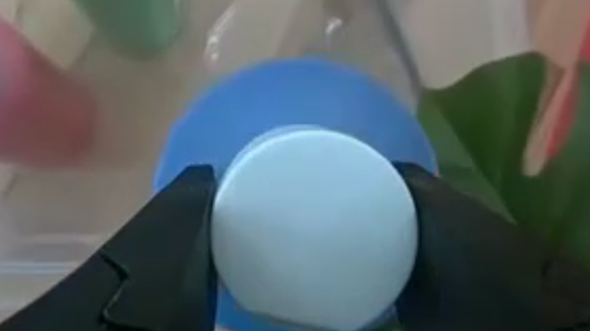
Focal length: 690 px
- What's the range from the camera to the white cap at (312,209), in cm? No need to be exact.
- 9 centimeters
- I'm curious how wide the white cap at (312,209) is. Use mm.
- 27 millimeters
